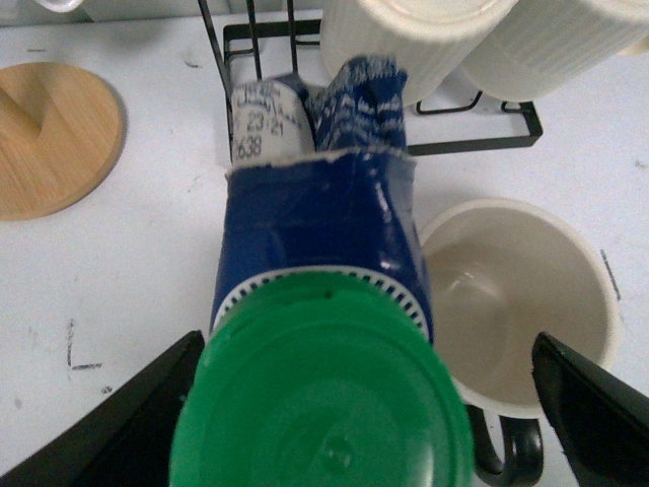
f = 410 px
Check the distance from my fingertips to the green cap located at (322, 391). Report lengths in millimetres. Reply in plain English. From the end effector fingertips to the green cap located at (322, 391) it is 47 mm.
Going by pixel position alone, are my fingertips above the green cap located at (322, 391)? Yes.
